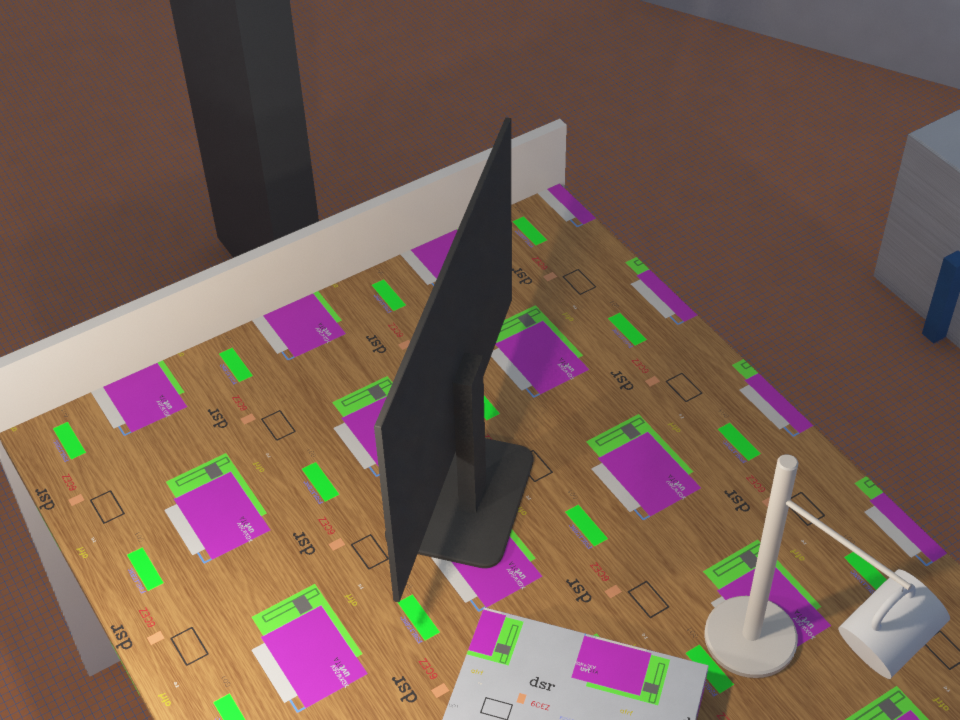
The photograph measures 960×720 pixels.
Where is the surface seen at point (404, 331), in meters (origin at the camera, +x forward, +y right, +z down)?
(2.352, -0.119, -0.045)

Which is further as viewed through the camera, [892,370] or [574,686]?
[892,370]

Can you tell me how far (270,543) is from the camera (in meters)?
2.079

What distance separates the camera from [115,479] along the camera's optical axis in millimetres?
2161

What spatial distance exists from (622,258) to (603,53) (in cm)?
167.5

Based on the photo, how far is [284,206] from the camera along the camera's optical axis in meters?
3.068

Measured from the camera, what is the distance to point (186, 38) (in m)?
3.048

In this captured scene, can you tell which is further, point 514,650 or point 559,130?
point 559,130

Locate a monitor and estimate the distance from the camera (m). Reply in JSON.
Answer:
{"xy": [452, 401], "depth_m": 1.929}

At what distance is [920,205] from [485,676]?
1.741 metres

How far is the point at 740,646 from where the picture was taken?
1.937 meters

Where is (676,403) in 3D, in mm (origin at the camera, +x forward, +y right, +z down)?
(2239, 296, 66)

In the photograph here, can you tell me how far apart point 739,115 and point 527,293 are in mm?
1604

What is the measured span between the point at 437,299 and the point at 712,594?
59.5cm

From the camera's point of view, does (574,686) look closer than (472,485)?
Yes

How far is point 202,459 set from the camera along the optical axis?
7.164ft

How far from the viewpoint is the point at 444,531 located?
81.69 inches

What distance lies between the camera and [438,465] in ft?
6.296
